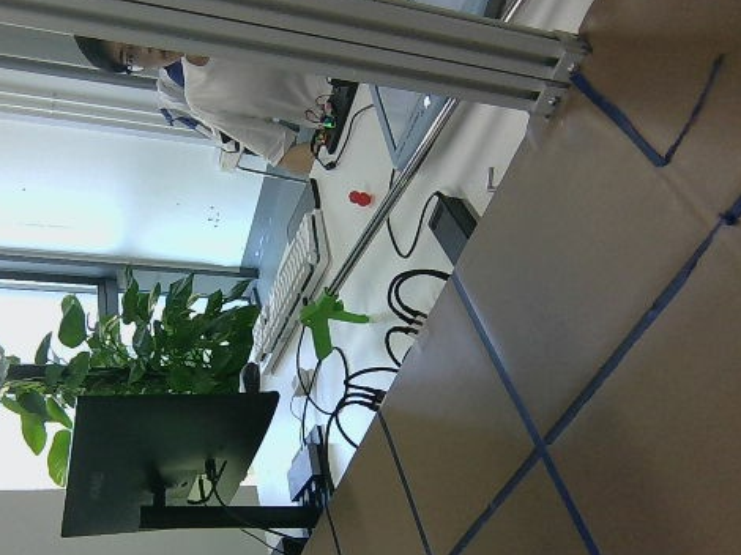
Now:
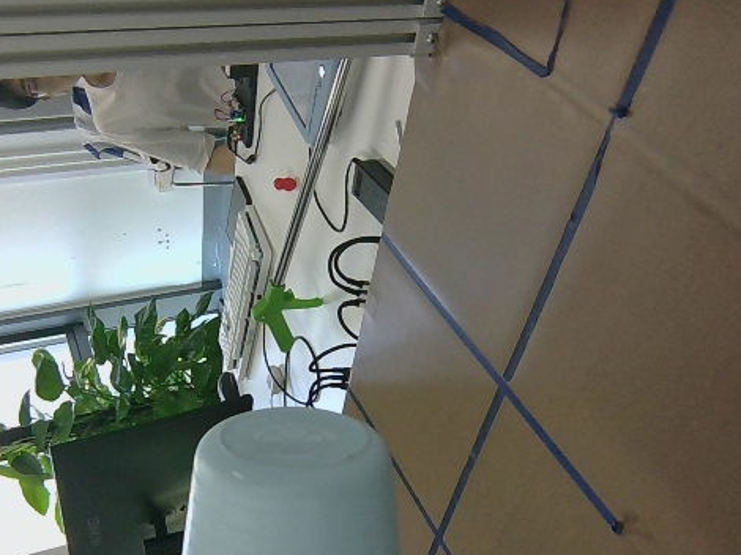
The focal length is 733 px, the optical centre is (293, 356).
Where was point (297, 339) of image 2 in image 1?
[334, 349]
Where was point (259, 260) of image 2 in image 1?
[314, 265]
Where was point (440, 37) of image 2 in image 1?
[562, 101]
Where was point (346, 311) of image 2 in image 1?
[394, 336]
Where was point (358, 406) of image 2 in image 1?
[385, 430]
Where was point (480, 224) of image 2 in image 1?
[556, 289]
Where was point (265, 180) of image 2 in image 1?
[340, 189]
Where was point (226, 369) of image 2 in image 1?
[252, 360]
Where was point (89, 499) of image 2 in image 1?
[100, 454]
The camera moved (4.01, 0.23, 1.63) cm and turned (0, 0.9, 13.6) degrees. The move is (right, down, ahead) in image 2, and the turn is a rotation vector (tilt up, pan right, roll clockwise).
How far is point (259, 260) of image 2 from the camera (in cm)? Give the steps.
Match in image 1: (314, 265)
Lens distortion: small
Corrected for the turn = (314, 265) rotated by (0, -0.9, -13.6) degrees = (281, 264)
Shift in x = 281 - 259 = 22 px
Pixels from centre = 281 - 293 = -12 px
Depth = (focal length * move right - pixels from centre * move ahead) / shift = (733 * 4.01 - (-12) * 1.63) / 22 = (2939.33 - (-19.56)) / 22 = 2958.89 / 22 = 134.5 cm
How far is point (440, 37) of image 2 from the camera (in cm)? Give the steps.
Match in image 1: (562, 101)
Lens distortion: small
Corrected for the turn = (562, 101) rotated by (0, -0.9, -13.6) degrees = (482, 48)
Shift in x = 482 - 440 = 42 px
Pixels from centre = 482 - 293 = 189 px
Depth = (focal length * move right - pixels from centre * move ahead) / shift = (733 * 4.01 - 189 * 1.63) / 42 = (2939.33 - 308.07) / 42 = 2631.26 / 42 = 62.6 cm
